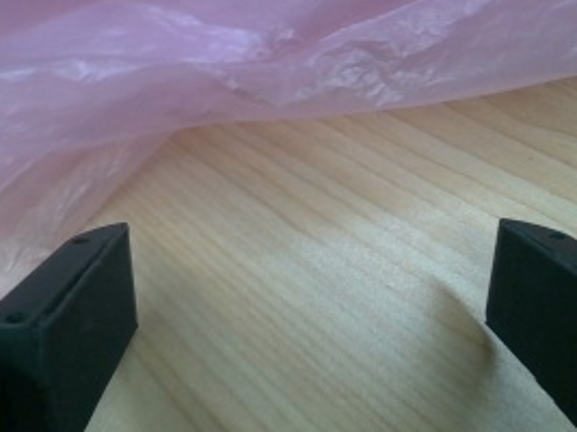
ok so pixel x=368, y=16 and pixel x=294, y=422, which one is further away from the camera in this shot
Pixel x=368, y=16
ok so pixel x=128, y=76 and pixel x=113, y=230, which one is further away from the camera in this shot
Pixel x=128, y=76
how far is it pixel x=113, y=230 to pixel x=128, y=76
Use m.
0.046 m
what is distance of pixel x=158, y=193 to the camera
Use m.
0.116 m
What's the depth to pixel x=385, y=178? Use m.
0.123 m
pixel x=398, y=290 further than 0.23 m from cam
No
